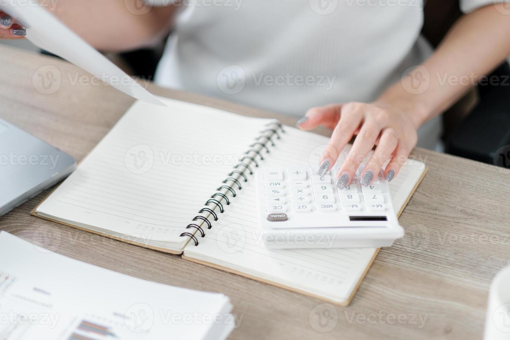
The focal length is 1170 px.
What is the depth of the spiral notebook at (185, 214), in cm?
107.0
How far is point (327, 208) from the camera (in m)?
1.013
